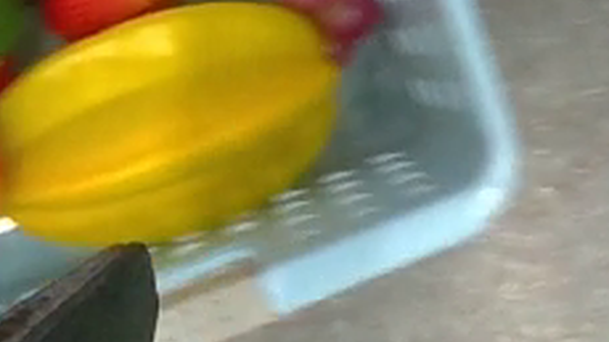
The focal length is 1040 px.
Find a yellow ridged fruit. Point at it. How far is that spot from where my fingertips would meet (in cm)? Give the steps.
Where the fingertips would meet: pixel (404, 262), depth ≈ 14.9 cm
Yellow ridged fruit: pixel (160, 128), depth ≈ 25.1 cm
Forward = object depth - fingertip depth = 25.1 - 14.9 = 10.2 cm
Right of the fingertips ≈ -6.1 cm
Down from the fingertips ≈ -1.9 cm
Total distance = √(forward² + right² + down²) = √(10.2² + (-6.1)² + (-1.9)²) = 12.0 cm
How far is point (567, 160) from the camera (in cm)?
32.6
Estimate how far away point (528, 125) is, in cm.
32.3
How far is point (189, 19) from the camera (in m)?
0.26
